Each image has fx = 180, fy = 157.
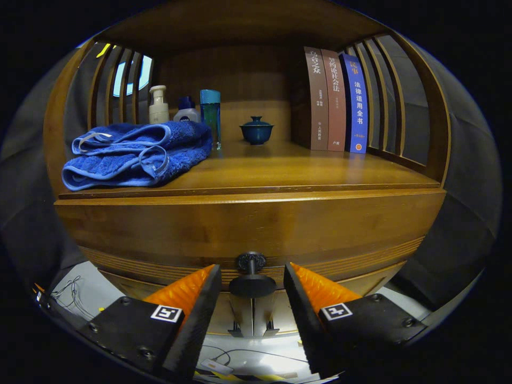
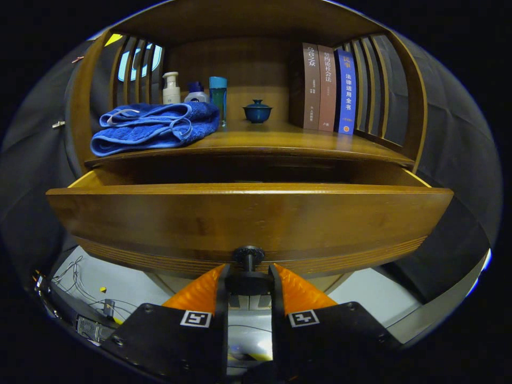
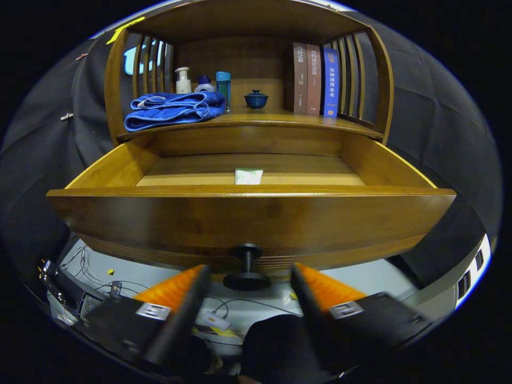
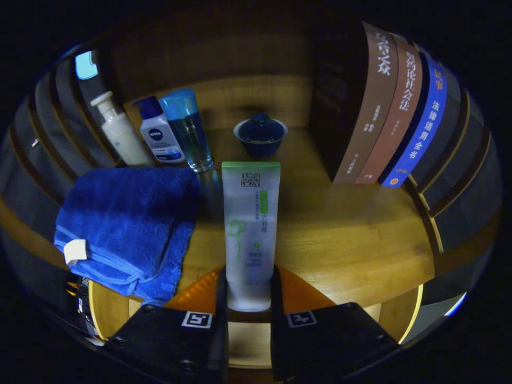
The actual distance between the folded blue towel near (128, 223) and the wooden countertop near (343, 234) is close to 22 centimeters.
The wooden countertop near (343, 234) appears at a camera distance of 17 centimeters.
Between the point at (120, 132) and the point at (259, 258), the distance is 25 centimeters.
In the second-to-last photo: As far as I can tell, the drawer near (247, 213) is 12 centimeters from the camera.
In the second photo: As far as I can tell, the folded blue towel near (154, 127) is 18 centimeters from the camera.
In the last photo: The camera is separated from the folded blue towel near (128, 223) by 13 centimeters.
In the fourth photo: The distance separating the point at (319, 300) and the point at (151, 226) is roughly 14 centimeters.
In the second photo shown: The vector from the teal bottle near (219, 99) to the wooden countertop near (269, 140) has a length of 22 centimeters.
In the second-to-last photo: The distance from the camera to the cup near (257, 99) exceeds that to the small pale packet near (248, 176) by 10 centimeters.
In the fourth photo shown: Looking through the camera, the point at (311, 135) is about 29 centimeters away.
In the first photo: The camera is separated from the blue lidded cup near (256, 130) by 32 centimeters.
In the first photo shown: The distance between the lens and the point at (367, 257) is 15 centimeters.
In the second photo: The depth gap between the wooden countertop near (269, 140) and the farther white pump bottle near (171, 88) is 9 centimeters.
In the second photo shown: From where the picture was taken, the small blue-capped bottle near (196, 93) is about 33 centimeters away.
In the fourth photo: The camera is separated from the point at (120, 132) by 18 centimeters.
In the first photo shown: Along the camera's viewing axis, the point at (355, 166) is 19 centimeters out.
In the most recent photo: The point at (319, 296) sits 8 centimeters from the camera.
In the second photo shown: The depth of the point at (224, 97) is 33 centimeters.
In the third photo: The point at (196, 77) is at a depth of 45 centimeters.
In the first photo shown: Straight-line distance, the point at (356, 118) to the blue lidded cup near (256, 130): 20 centimeters.
